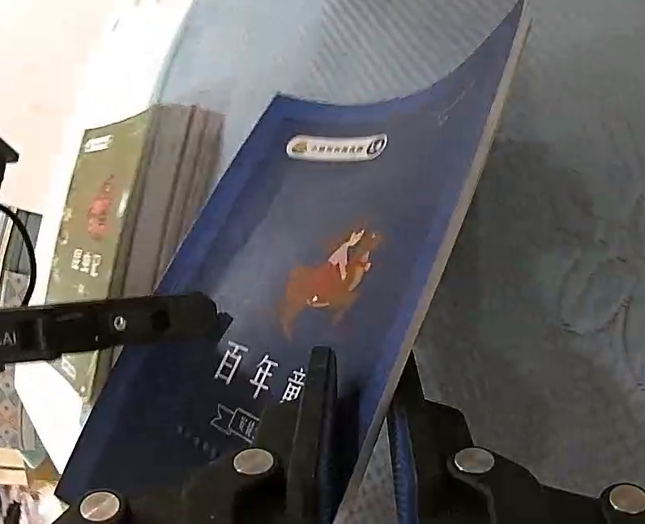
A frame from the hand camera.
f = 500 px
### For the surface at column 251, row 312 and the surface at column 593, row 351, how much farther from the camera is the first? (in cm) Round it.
approx. 3 cm

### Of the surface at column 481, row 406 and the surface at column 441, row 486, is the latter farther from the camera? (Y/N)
N

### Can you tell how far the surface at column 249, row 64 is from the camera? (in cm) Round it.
approx. 35 cm

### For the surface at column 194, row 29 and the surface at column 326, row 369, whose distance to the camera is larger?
the surface at column 194, row 29

